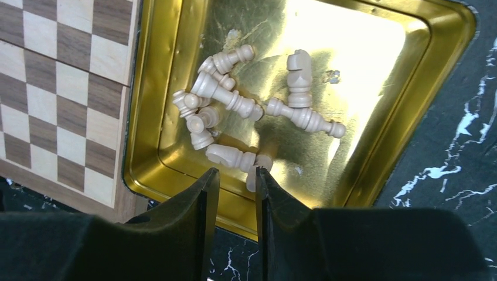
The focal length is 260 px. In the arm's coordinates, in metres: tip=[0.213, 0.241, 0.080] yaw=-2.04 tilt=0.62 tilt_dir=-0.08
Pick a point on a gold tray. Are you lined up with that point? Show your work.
Gold tray: pixel (392, 42)
Where the gripper would land if lowered vertically: (258, 142)
Error right in the picture ≈ 0.088 m
Error up in the picture ≈ 0.075 m
Picture right, in the arm's axes = (cos(yaw), sin(yaw)) = (cos(-2.04), sin(-2.04)) = (-0.452, -0.892)
Picture up, in the arm's axes = (-sin(yaw), cos(yaw)) = (0.892, -0.452)
Move = error right × picture right + error up × picture up = 0.088 × (-0.452, -0.892) + 0.075 × (0.892, -0.452) = (0.027, -0.112) m
New position = tip + move = (0.213, 0.241) + (0.027, -0.112) = (0.240, 0.129) m
Distance to move = √(0.027² + (-0.112)²) = 0.115 m
Lined up (within 0.02 m)? 0.115 ≥ 0.02, so no
